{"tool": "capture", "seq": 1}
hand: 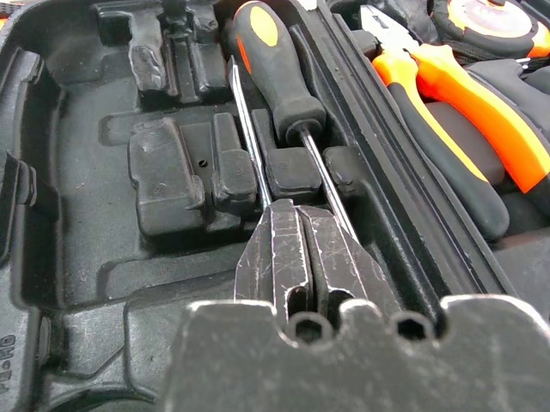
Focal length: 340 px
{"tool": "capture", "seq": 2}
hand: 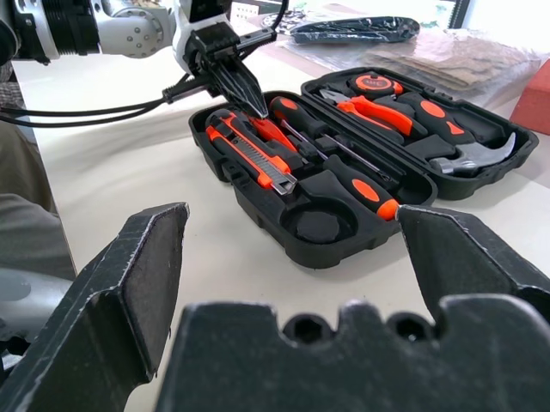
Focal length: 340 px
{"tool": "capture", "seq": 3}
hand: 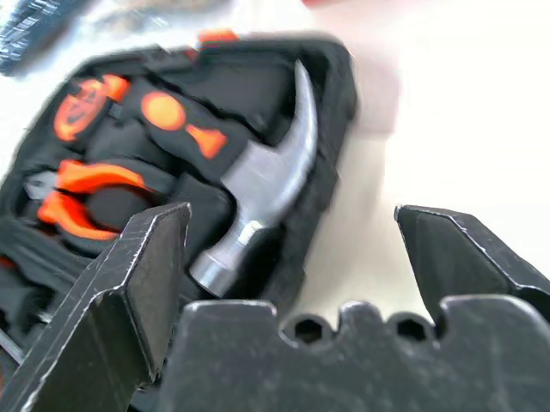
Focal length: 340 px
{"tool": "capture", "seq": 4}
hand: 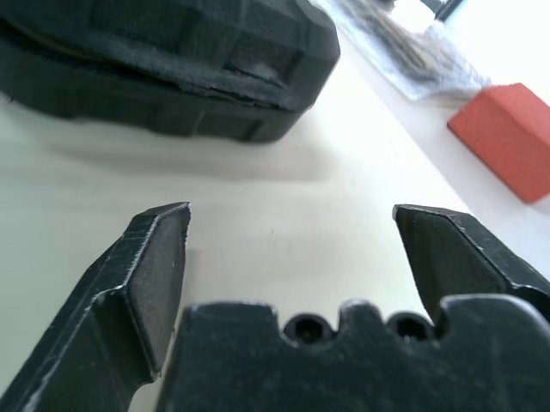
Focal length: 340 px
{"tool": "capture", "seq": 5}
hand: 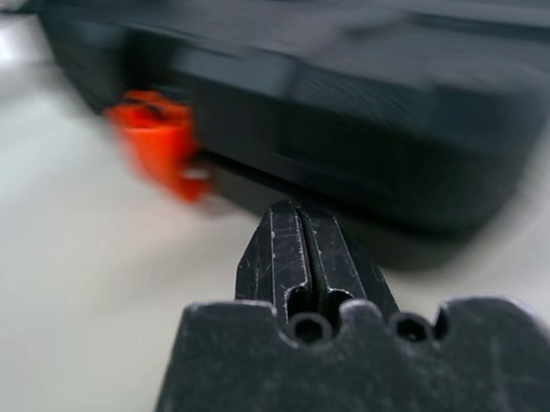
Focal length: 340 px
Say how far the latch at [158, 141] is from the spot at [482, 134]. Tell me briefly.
Best guess: 95 mm.
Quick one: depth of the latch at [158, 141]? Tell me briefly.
114 mm, roughly.
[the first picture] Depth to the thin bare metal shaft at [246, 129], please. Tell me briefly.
Roughly 134 mm from the viewpoint.
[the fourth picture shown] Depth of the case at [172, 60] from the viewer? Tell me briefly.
119 mm or so.
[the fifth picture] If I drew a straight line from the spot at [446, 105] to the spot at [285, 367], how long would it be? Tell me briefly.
The distance is about 68 mm.
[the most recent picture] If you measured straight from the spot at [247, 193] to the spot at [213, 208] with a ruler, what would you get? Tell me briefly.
I'd say 21 mm.
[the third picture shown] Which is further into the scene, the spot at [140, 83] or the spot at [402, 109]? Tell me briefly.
It's the spot at [140, 83].
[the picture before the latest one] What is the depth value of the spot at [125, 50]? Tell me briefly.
111 mm.
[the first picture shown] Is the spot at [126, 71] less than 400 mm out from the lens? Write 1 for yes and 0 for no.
1
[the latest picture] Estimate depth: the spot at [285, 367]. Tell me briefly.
That's 47 mm.
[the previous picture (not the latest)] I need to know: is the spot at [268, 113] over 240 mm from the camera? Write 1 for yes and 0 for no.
0
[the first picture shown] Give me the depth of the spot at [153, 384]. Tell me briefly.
Maybe 84 mm.
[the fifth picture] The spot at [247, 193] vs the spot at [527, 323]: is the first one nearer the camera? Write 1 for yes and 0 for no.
0
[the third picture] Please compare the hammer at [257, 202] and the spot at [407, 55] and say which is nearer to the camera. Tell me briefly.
Going with the hammer at [257, 202].
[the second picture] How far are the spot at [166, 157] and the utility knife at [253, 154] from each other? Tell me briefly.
Straight line: 105 mm.
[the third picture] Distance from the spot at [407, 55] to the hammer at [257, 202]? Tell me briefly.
Estimated: 110 mm.
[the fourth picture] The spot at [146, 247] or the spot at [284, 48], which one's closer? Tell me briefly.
The closer one is the spot at [146, 247].
